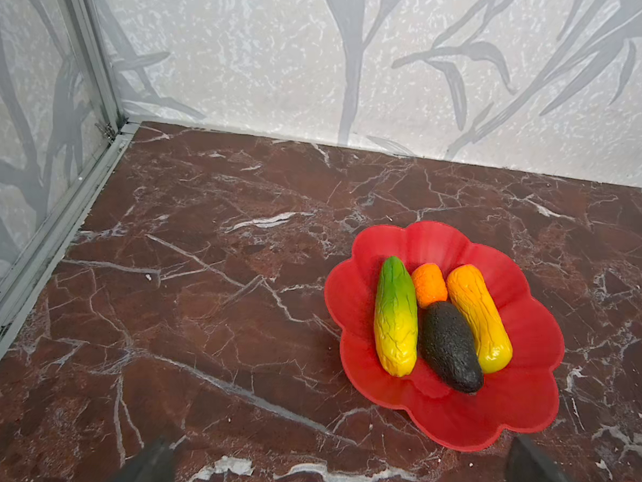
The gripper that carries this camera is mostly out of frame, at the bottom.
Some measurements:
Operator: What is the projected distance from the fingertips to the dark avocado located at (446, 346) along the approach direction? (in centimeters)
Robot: I'd say 22.3 cm.
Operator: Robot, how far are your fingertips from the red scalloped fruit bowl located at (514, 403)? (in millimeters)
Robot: My estimate: 323 mm.
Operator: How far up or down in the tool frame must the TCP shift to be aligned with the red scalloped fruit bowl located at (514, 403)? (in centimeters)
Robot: It's 19.3 cm down in the gripper's frame.
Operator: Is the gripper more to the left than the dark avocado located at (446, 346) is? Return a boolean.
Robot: True
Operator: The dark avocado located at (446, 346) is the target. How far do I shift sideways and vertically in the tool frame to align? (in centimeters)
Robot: The gripper should go 11.1 cm right and 15.4 cm down.
